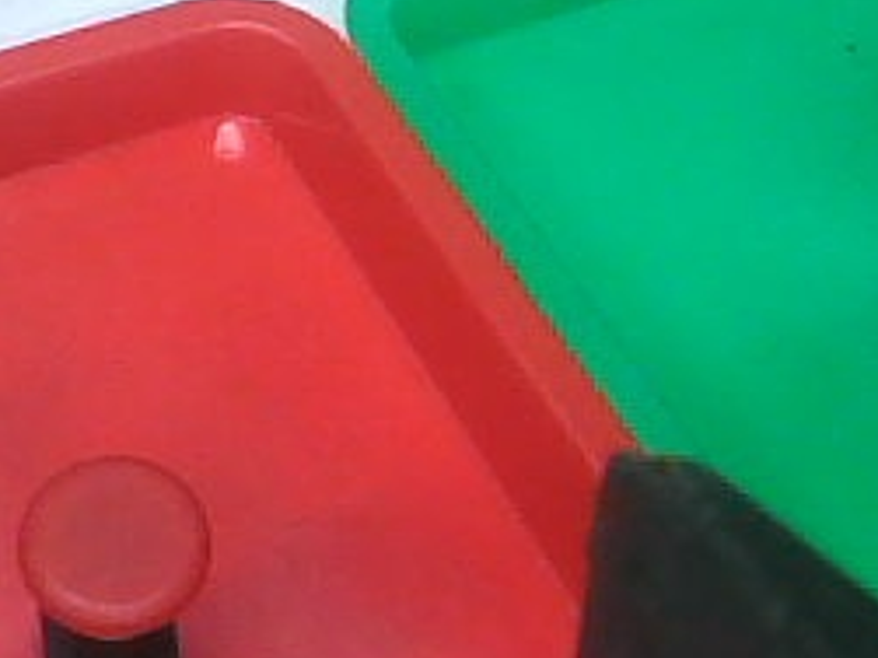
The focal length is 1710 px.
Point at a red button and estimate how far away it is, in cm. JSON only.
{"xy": [113, 547], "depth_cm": 33.7}
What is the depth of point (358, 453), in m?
0.442
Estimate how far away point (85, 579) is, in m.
0.333
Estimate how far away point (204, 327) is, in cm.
46.5
